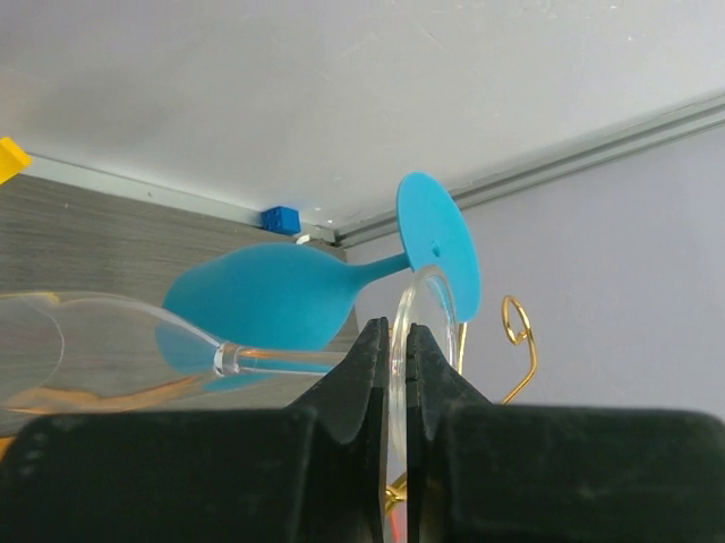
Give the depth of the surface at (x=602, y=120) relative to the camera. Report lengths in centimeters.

58.1 cm

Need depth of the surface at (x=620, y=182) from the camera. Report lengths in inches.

25.1 in

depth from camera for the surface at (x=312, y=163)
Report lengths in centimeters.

56.2 cm

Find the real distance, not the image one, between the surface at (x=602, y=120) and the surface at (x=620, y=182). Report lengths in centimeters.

10.4 cm

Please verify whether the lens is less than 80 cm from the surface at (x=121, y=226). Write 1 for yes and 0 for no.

1

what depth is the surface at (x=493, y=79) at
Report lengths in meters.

0.448 m

